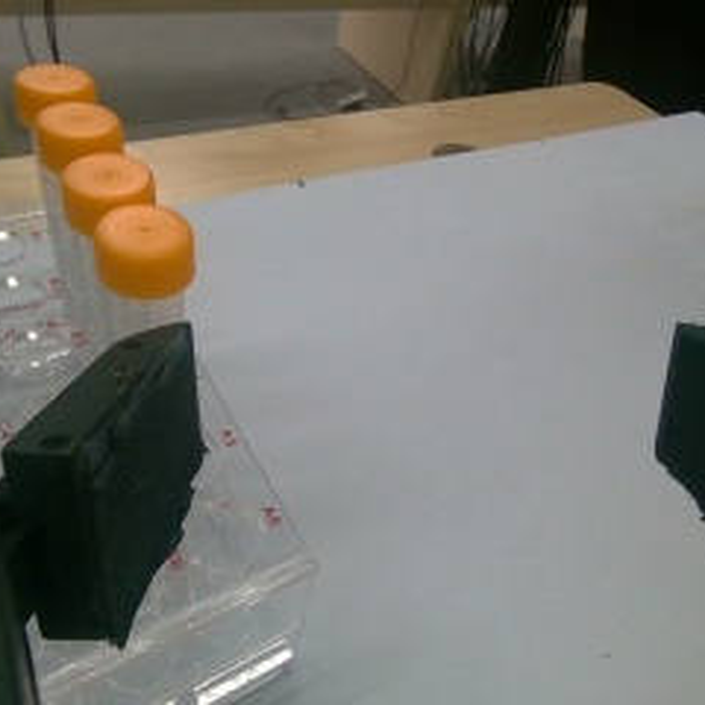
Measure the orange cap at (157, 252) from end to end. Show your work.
True span ≈ 1.9 cm
Edge pixels: (98, 252), (192, 252)
Apparent span = 192 - 98 = 94 px
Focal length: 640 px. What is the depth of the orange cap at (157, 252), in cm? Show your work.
Depth = focal length × true span / apparent span = 640 × 1.9 / 94 = 12.9 cm
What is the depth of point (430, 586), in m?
0.22
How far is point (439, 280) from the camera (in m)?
0.34
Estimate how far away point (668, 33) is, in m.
1.20
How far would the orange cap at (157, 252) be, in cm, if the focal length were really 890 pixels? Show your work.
Depth = focal length × true span / apparent span = 890 × 1.9 / 94 = 18.0 cm
